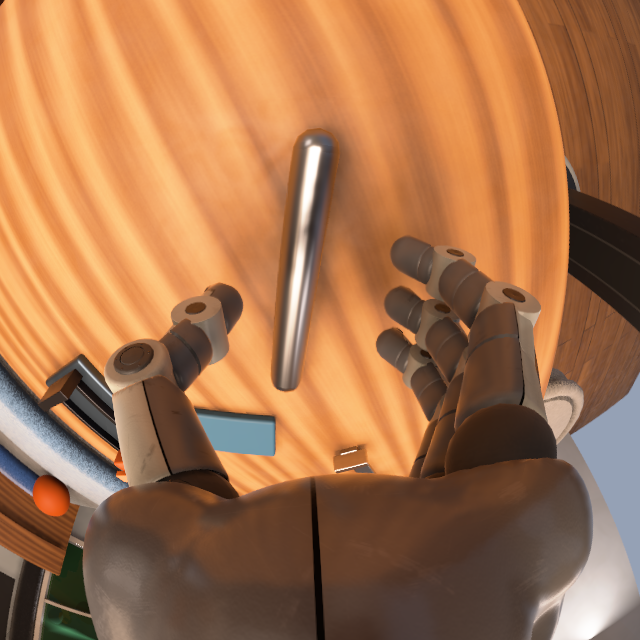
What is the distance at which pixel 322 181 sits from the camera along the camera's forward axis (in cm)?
14.6

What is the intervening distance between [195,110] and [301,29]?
0.086m

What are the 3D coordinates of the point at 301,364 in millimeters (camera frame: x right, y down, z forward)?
(-15, 36, 227)

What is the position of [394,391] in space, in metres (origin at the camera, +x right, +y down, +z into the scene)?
(0.079, 0.075, 0.286)

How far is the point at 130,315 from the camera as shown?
0.717 feet

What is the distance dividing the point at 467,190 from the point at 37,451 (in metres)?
1.110

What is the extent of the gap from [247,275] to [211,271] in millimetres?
28

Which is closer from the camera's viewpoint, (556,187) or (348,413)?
(556,187)

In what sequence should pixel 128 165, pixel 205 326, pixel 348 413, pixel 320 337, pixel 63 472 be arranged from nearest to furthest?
pixel 205 326, pixel 128 165, pixel 320 337, pixel 348 413, pixel 63 472

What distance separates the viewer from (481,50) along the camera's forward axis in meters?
0.109

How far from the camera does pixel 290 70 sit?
126mm

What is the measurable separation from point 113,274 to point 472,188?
0.294 metres

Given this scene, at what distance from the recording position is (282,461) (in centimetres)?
36.2

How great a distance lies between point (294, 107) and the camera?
0.141 meters

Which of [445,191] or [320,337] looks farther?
[320,337]

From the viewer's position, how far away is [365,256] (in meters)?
0.201

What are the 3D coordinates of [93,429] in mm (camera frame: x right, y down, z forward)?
(-319, 154, 289)

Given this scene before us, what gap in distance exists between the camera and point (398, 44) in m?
0.115

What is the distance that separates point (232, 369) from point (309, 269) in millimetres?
137

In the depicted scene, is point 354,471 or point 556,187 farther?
point 354,471

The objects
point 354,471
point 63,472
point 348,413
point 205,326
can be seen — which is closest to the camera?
point 205,326

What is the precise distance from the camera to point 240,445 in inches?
12.39

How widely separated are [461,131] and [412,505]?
0.696ft
